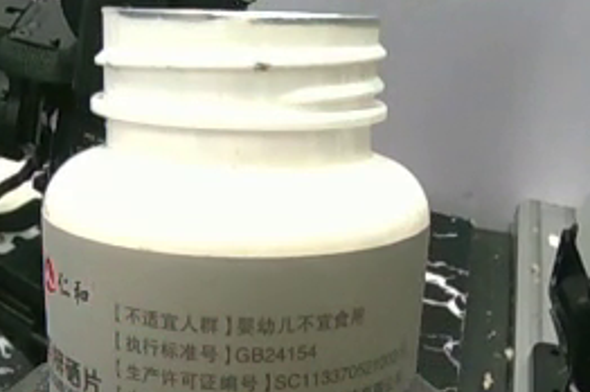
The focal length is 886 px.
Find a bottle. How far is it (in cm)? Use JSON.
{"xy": [239, 341], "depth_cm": 9.6}
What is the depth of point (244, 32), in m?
0.094
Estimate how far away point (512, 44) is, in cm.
67.0
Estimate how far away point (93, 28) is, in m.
0.341
